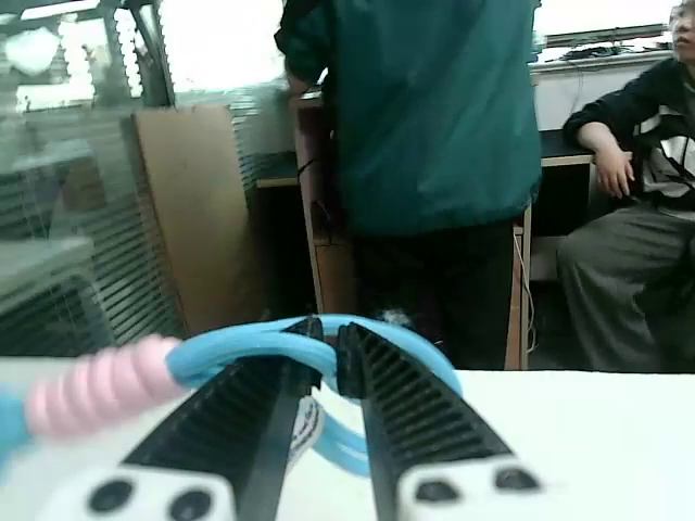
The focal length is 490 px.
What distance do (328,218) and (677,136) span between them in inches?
38.59

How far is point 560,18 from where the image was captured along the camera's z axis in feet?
6.675

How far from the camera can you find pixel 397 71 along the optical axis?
755mm

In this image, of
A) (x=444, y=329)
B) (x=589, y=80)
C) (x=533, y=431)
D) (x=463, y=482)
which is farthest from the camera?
(x=589, y=80)

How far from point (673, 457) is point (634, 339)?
1230 millimetres

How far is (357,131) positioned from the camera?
835 mm

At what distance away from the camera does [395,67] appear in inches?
29.66

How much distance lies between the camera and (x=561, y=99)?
201.9cm

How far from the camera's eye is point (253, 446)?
90mm

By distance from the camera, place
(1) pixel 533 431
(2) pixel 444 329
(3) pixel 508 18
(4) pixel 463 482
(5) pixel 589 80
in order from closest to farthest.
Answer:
(4) pixel 463 482
(1) pixel 533 431
(3) pixel 508 18
(2) pixel 444 329
(5) pixel 589 80

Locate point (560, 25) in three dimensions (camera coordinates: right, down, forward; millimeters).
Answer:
(846, -978, 2041)

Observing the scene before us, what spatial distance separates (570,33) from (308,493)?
2.233 meters

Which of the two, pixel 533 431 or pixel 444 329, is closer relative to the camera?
pixel 533 431

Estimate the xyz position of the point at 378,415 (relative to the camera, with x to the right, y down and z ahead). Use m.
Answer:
(0.004, 0.031, 0.100)

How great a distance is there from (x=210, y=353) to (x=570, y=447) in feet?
1.002

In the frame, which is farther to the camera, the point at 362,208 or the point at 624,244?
the point at 624,244

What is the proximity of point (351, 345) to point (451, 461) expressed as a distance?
46 mm

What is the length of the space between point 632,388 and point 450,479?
389mm

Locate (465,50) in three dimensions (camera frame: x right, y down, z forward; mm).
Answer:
(162, -314, 734)

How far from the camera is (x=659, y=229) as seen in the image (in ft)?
4.342

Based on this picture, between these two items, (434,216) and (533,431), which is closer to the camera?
(533,431)

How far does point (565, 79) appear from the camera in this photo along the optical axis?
199.7cm

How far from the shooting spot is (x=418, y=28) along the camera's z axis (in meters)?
0.729
